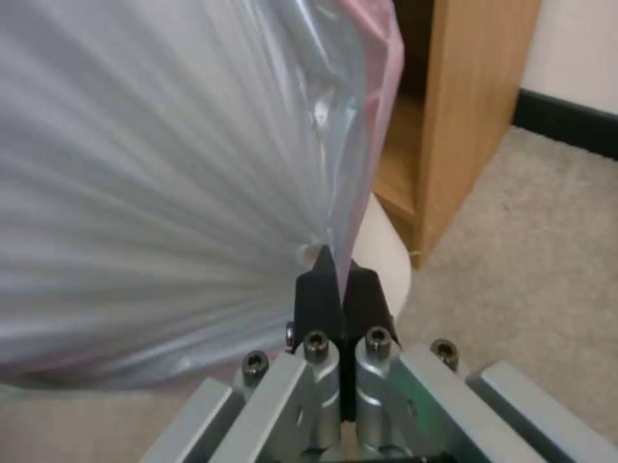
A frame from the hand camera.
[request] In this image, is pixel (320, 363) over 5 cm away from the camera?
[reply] Yep.
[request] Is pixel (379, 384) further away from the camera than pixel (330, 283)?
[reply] Nope.
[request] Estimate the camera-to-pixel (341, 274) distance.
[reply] 12.3 cm.
